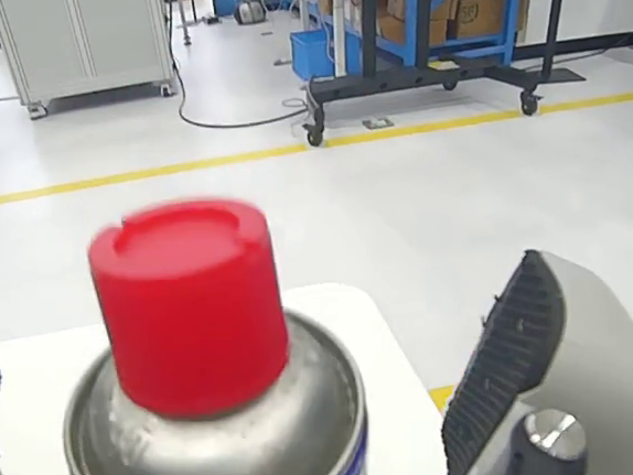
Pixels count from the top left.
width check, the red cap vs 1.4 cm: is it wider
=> yes
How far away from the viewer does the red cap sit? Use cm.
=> 8.2
